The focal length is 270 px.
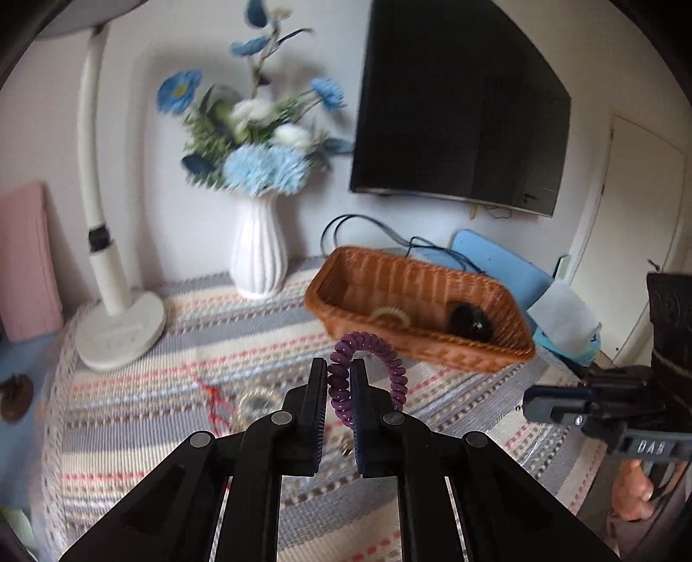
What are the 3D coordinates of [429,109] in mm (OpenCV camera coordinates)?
(146, -307, 346)

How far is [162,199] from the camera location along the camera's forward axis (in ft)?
1.08

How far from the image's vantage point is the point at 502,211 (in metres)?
0.78

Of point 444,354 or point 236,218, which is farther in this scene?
point 236,218

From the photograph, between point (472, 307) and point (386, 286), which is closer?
point (472, 307)

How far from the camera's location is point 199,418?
0.724 ft

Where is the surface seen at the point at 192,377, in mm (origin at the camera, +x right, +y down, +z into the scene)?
(-168, 93, 260)

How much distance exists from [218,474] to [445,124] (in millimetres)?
523

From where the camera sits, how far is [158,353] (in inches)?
10.90

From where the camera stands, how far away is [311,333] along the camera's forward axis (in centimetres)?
34.8

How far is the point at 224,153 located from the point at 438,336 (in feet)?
1.11

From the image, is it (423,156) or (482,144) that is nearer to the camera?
(423,156)

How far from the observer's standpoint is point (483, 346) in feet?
0.85

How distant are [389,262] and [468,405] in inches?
9.87

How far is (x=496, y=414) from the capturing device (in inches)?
10.02

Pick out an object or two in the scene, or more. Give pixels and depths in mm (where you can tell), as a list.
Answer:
- striped counter (172, 328): 317 mm
- wicker basket (414, 346): 294 mm
- clear coil tie (257, 404)
- black scrunchie (471, 322): 316 mm
- cream hair tie (389, 312)

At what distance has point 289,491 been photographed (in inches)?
6.99

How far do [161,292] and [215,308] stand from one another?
12.0 cm
